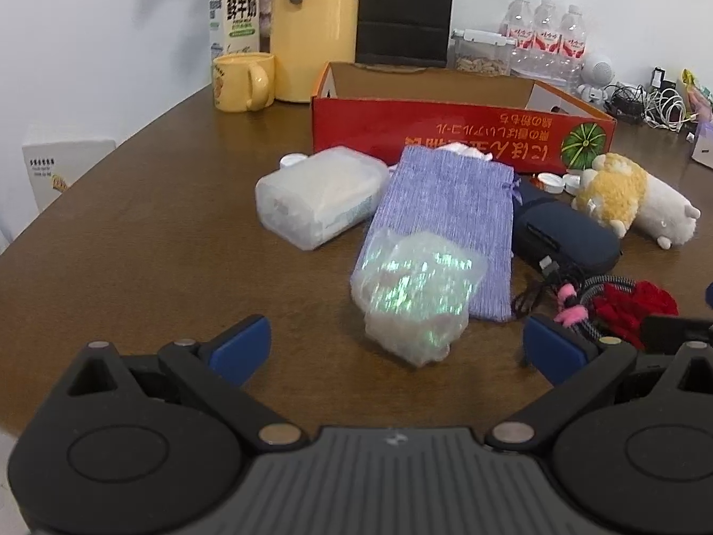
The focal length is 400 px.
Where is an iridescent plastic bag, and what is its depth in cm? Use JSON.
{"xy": [417, 290], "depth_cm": 17.4}
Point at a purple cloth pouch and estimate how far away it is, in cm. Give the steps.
Position in the image: (449, 215)
Edges: (380, 203), (510, 249)
Size in the image = sqrt((510 - 380)^2 + (249 - 203)^2) = 138 px
Physical size ≈ 9.8 cm
Depth = focal length * physical size / size in the image = 400 * 9.8 / 138 = 28.4 cm
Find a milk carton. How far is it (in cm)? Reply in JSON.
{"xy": [236, 13], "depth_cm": 57.8}
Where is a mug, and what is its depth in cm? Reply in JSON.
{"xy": [241, 82], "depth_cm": 51.7}
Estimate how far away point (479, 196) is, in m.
0.293
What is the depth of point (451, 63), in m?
0.728
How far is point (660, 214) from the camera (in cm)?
30.7
